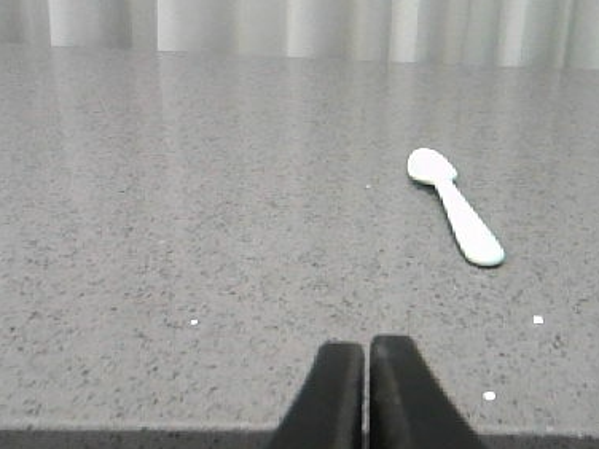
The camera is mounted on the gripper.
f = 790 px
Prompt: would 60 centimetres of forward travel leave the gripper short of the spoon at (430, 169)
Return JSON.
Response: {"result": false}

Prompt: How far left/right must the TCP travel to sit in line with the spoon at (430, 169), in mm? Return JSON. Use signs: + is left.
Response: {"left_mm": -53}

